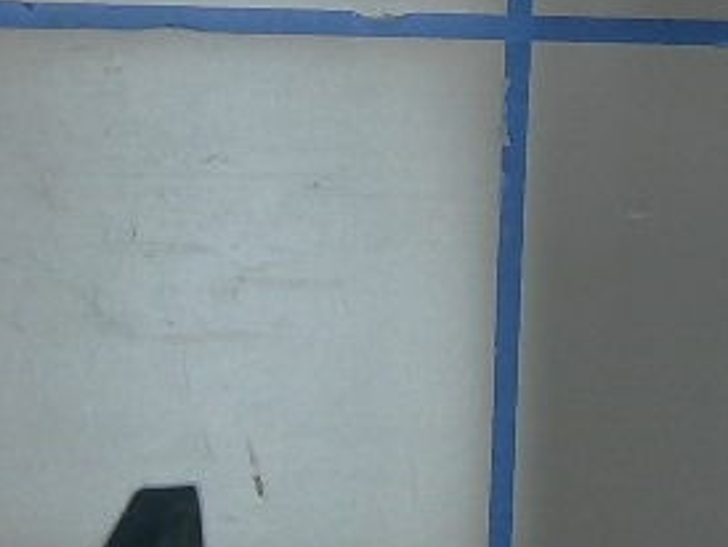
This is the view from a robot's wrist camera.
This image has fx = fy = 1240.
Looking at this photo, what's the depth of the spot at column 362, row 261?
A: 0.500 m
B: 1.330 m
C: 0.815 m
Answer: A
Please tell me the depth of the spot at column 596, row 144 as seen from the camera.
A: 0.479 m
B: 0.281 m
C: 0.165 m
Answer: A
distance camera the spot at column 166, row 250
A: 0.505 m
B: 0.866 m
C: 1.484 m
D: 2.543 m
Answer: A
